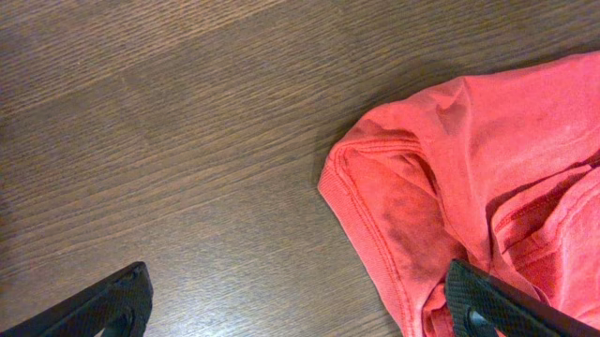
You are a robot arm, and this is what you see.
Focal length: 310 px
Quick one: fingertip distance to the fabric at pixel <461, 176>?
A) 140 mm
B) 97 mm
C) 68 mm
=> A
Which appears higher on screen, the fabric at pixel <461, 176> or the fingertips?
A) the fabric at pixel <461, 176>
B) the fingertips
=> A
